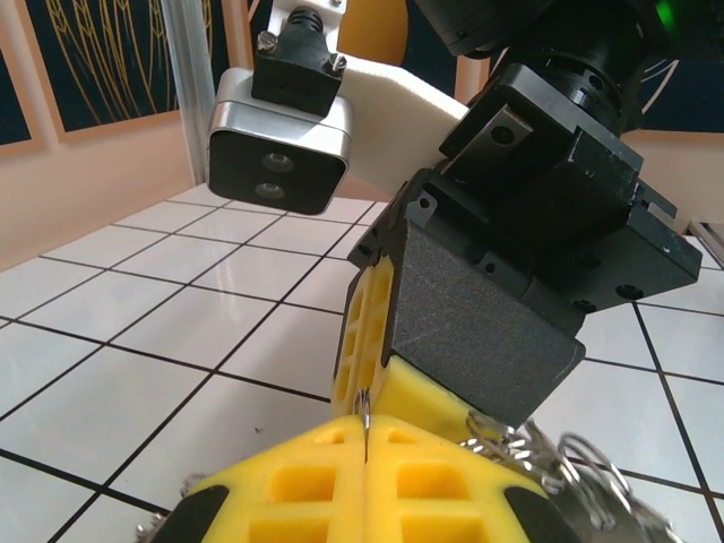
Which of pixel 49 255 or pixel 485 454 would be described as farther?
pixel 49 255

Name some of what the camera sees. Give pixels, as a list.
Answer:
- keyring [364,415]

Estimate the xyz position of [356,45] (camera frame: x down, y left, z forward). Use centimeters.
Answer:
(-32.0, 0.4, 62.4)

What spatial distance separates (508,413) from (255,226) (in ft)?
1.619

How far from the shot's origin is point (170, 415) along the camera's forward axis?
0.923 feet

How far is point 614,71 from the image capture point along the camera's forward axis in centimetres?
14.3

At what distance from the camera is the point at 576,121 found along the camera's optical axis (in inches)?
4.25

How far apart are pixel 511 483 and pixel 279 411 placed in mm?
238

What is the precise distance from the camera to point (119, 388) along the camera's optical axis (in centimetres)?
30.3

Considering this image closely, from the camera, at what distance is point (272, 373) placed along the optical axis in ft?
1.036

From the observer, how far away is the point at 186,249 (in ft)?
1.648

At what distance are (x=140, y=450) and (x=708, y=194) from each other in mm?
670

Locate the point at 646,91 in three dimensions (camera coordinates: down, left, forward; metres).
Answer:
(-0.220, -0.345, 0.533)

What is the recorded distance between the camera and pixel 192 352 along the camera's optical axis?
338 mm

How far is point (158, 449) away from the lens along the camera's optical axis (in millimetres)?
258

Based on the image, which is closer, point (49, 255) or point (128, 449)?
point (128, 449)

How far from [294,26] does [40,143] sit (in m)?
0.526

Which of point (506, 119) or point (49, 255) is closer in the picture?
point (506, 119)
